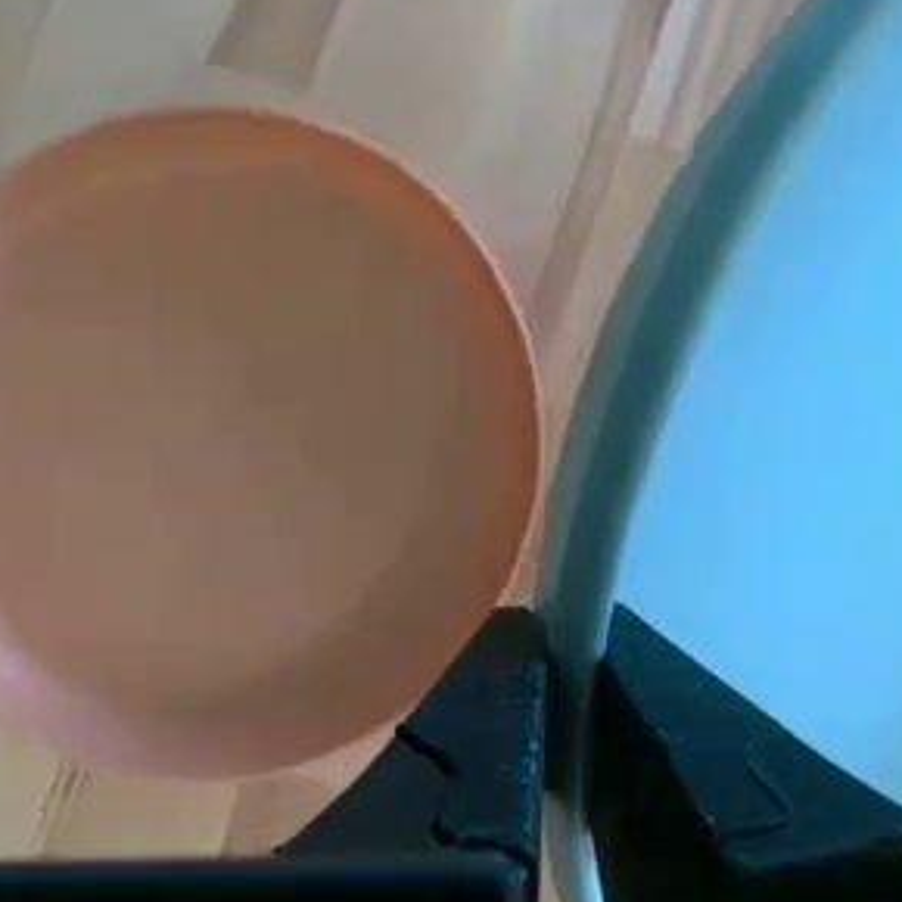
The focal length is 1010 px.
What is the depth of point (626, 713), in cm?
8.0
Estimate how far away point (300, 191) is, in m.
0.295
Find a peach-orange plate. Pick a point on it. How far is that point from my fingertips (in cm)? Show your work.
Where the fingertips would meet: pixel (561, 650), depth ≈ 10.9 cm
Peach-orange plate: pixel (200, 443), depth ≈ 29.5 cm
Forward = object depth − fingertip depth = 29.5 − 10.9 = 18.6 cm
Right of the fingertips ≈ -8.7 cm
Down from the fingertips ≈ -2.9 cm
Straight-line distance = √(forward² + right² + down²) = √(18.6² + (-8.7)² + (-2.9)²) = 20.7 cm
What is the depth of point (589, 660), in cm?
9.1
